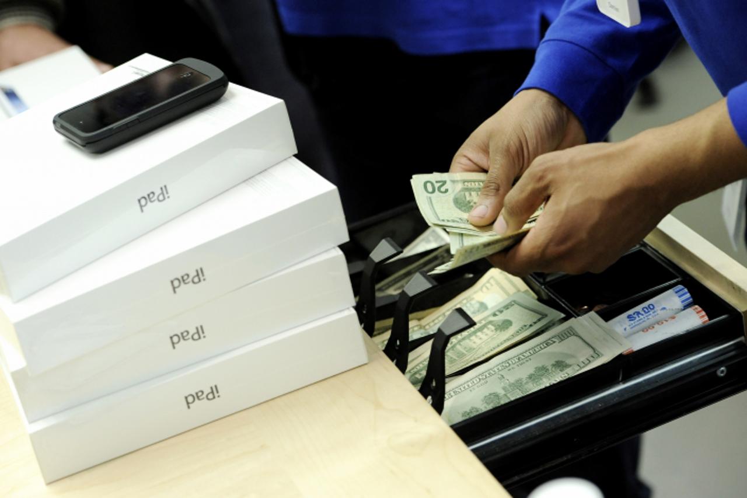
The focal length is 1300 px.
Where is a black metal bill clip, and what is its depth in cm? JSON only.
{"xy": [439, 357], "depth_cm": 89.4}
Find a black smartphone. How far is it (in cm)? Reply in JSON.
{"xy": [142, 104], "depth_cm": 91.0}
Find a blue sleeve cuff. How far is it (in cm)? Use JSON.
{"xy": [579, 84], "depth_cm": 110.8}
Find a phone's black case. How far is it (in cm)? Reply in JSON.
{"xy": [149, 114], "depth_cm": 89.3}
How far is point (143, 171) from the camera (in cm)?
84.6
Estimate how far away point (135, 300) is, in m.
0.834
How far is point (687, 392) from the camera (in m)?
0.936
